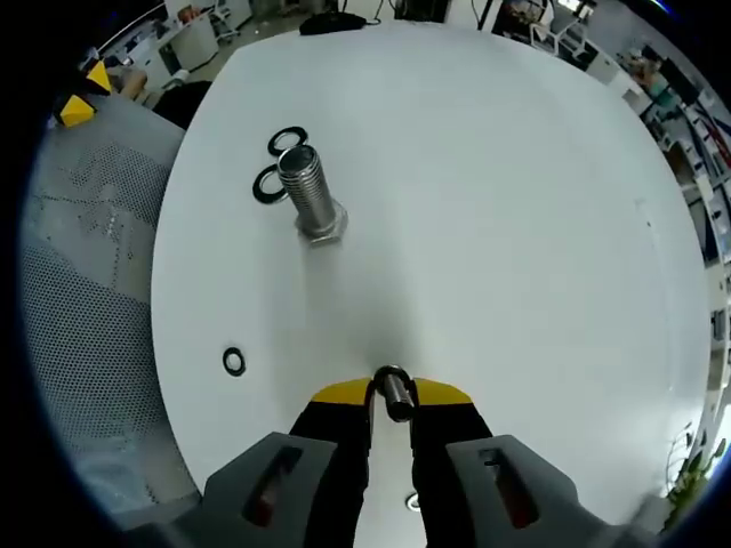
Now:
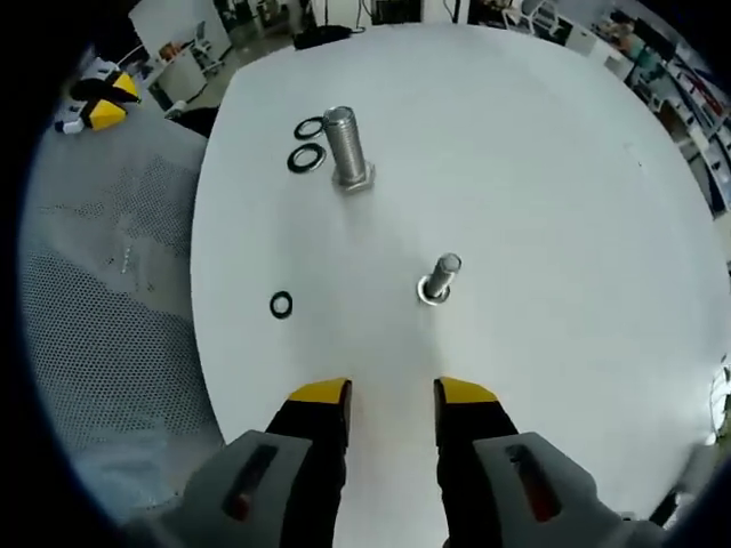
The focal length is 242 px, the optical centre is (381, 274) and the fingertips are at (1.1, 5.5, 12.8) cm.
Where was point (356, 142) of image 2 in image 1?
[323, 193]
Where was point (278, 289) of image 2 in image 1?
[230, 344]
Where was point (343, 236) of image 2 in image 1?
[301, 297]
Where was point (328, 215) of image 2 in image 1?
[288, 266]
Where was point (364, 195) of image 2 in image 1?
[331, 249]
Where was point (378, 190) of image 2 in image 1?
[348, 239]
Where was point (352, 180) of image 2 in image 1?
[317, 231]
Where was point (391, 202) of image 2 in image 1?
[363, 246]
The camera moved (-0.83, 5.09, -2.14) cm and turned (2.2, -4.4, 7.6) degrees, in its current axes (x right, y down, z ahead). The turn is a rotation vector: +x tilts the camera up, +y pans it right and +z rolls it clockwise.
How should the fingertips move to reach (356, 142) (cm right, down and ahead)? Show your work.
Match in image 1: (323, 193)
Lens distortion: too large to triangulate
Estimated depth ≈ 13.3 cm
Right of the camera ≈ -1.5 cm
Down from the camera ≈ -8.1 cm
From the fingertips = (right, down, depth) − fingertips = (-1.5, -8.1, 13.3) − (1.1, 5.5, 12.8) = (-2.6, -13.6, 0.5) cm
If I closed now, would that point be between the fingertips? no
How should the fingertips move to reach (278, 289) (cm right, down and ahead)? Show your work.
Match in image 1: (230, 344)
Lens distortion: too large to triangulate
Estimated depth ≈ 15.9 cm
Right of the camera ≈ -7.3 cm
Down from the camera ≈ 1.1 cm
From the fingertips = (right, down, depth) − fingertips = (-7.3, 1.1, 15.9) − (1.1, 5.5, 12.8) = (-8.4, -4.4, 3.1) cm
If I closed now, would that point be between the fingertips? no
